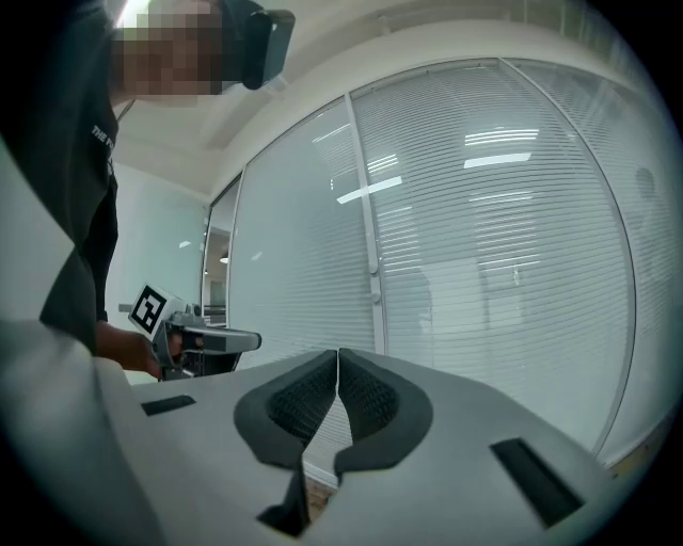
i need the depth for the spot at (354, 213)
Reply in plain English.

The spot at (354, 213) sits about 25.8 in away.

i need the depth for the spot at (282, 280)
Reply in plain English.

The spot at (282, 280) sits about 31.9 in away.

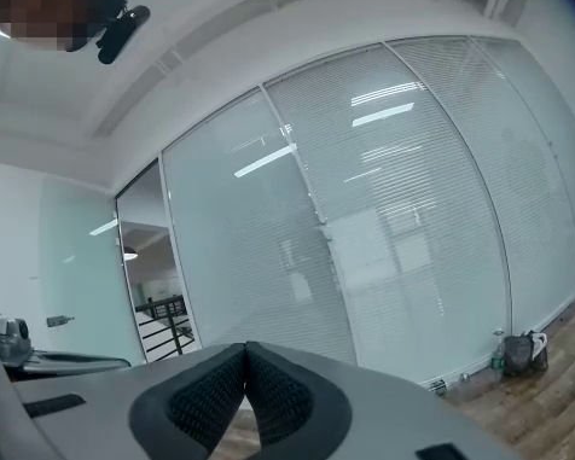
i need the depth for the spot at (161, 100)
Reply in plain English.

The spot at (161, 100) sits about 61.0 in away.

i need the depth for the spot at (85, 315)
Reply in plain English.

The spot at (85, 315) sits about 35.2 in away.

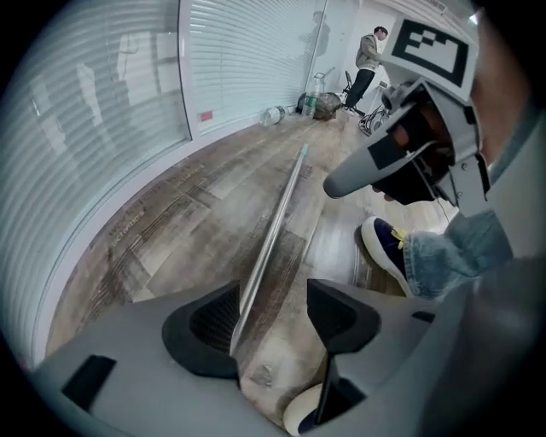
i need the depth for the spot at (173, 275)
Reply in plain English.

The spot at (173, 275) sits about 6.3 in away.

i need the depth for the spot at (301, 224)
Reply in plain English.

The spot at (301, 224) sits about 9.8 in away.

